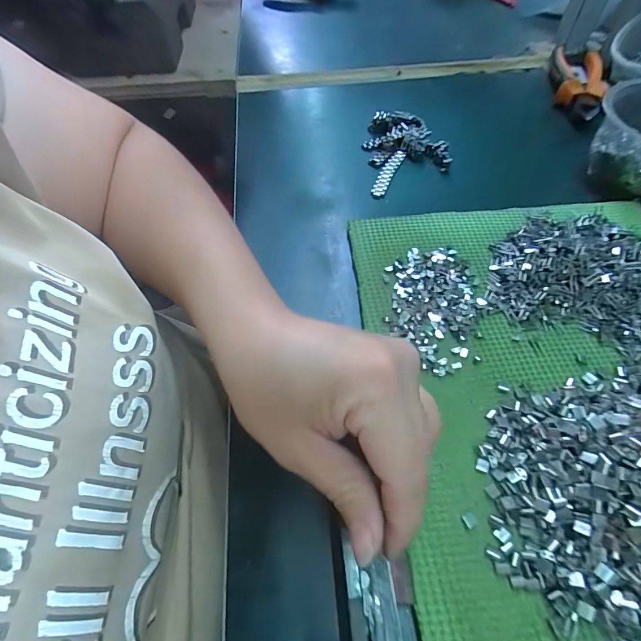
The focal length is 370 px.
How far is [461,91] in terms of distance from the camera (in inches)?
18.86

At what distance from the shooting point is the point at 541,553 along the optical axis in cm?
18.4

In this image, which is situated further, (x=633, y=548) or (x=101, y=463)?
(x=633, y=548)

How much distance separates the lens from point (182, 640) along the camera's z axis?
0.196m

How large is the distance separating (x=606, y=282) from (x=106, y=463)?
0.325 meters

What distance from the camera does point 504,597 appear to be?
0.178 metres

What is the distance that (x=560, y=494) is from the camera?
19.4 centimetres

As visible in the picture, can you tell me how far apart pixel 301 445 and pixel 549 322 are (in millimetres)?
211

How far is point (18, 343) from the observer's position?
137 millimetres

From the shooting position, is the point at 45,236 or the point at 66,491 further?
the point at 45,236

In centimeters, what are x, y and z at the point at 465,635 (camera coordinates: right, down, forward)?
(6.7, 14.5, 17.1)

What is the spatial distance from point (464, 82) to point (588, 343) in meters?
0.402

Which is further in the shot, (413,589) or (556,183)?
(556,183)

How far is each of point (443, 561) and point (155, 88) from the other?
25.25 inches

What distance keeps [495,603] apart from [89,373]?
213mm

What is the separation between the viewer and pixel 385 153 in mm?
375

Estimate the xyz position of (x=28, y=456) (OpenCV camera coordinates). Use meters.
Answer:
(-0.102, 0.047, 0.129)

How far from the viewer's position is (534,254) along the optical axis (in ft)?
0.902

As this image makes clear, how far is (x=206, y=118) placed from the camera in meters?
0.536

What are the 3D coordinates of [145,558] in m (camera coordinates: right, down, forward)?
(-0.073, 0.099, 0.153)

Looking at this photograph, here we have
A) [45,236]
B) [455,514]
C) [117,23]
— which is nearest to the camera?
[45,236]

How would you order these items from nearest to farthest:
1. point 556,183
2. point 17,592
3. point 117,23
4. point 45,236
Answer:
point 17,592 → point 45,236 → point 556,183 → point 117,23
